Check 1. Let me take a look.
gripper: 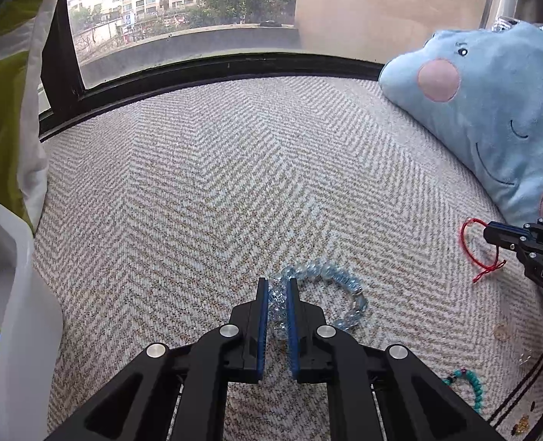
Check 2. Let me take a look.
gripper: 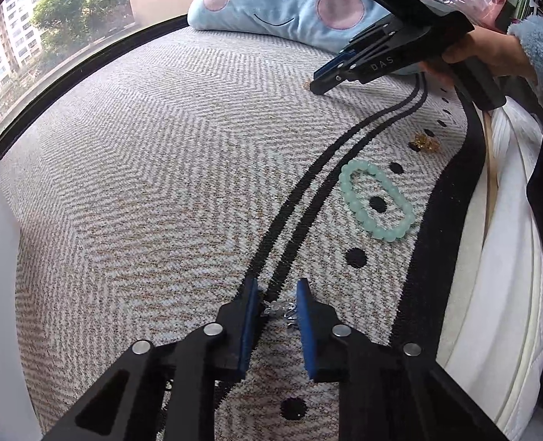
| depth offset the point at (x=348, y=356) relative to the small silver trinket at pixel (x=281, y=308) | -6cm |
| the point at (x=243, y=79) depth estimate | 24cm |
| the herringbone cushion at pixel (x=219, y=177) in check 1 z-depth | 20cm |
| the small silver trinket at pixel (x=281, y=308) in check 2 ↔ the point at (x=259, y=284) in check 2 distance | 2cm |
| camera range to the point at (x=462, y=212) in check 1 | 20cm |
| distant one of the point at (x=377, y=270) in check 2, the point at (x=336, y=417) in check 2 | the point at (x=377, y=270) in check 2 |
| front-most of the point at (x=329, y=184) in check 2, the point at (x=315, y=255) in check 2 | the point at (x=315, y=255) in check 2 |
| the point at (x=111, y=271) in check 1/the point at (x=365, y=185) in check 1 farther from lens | the point at (x=365, y=185) in check 1 |
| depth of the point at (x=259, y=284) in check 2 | 13cm |
